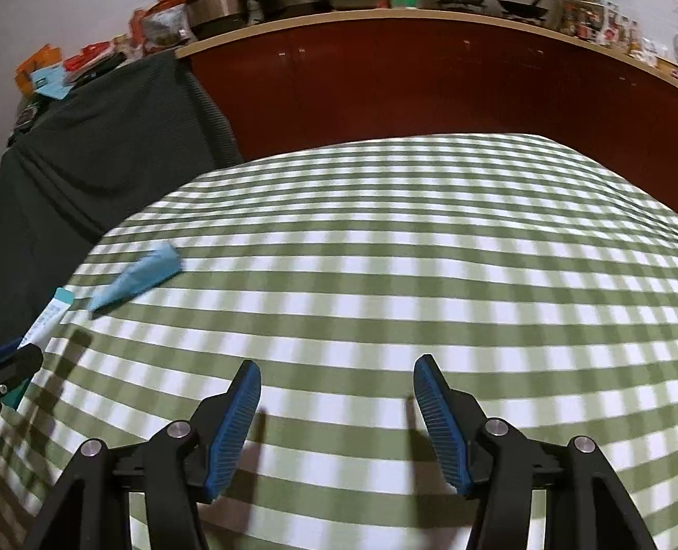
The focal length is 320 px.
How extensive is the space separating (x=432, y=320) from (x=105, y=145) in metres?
1.319

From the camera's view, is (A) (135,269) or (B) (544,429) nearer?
(B) (544,429)

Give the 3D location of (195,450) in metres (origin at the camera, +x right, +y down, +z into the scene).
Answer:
(-0.037, 0.045, 0.067)

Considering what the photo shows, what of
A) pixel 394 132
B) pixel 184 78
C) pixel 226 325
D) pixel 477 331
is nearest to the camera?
pixel 477 331

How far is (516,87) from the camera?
1.068 metres

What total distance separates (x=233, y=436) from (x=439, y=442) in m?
0.059

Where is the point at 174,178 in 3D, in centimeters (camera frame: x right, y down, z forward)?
(-63.2, -37.7, 107.8)

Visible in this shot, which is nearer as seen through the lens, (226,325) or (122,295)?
(226,325)

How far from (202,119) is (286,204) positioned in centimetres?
97.4

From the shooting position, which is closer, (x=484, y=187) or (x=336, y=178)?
(x=484, y=187)

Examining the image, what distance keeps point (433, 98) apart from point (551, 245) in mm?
1162

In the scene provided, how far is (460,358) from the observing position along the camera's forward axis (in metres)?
0.134

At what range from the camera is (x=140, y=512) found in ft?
0.295

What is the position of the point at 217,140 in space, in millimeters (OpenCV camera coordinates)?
(-440, -494, 1036)

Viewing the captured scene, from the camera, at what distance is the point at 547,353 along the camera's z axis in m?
0.127

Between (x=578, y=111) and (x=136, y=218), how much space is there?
187.7cm

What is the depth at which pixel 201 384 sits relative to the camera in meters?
0.139

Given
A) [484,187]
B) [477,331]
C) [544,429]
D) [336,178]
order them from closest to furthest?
[544,429] → [477,331] → [484,187] → [336,178]

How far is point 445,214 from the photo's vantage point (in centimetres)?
21.8

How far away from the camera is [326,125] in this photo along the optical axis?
3.661 ft

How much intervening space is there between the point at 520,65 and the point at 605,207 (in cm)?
127.0

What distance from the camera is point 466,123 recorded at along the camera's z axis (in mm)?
1174

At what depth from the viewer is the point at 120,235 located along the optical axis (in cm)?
25.6
